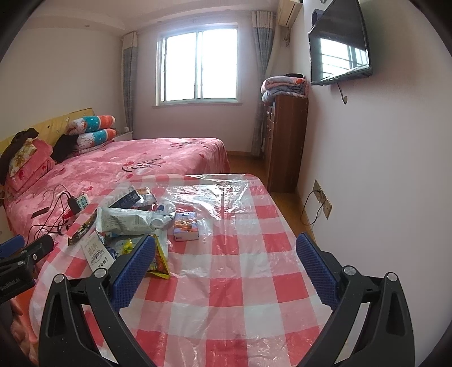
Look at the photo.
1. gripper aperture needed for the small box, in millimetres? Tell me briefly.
Approximately 53 millimetres.
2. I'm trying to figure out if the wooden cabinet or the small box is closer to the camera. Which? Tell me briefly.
The small box is nearer the lens.
